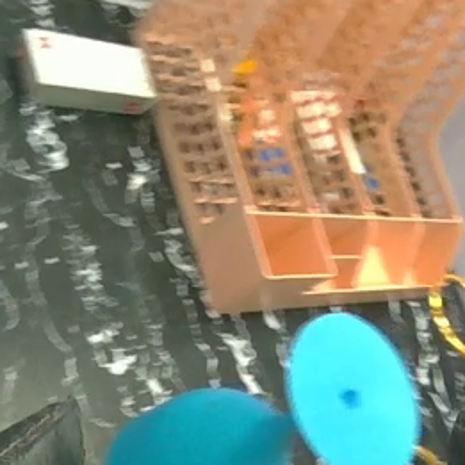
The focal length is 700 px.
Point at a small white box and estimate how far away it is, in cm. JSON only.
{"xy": [72, 70], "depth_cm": 61.2}
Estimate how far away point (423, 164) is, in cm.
84.6
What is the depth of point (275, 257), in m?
0.695
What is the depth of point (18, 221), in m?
0.567
